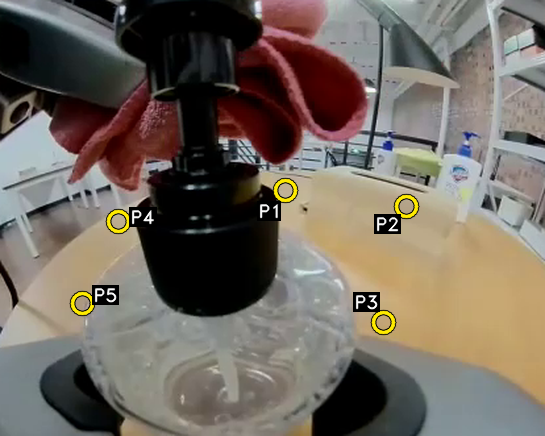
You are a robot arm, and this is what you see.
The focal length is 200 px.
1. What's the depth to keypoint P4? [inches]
12.0
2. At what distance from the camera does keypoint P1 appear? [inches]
20.1
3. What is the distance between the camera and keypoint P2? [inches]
10.3
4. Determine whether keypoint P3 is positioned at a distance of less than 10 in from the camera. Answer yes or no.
yes
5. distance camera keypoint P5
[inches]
5.3
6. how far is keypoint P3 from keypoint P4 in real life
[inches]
16.9
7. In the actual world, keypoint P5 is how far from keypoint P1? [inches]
18.3
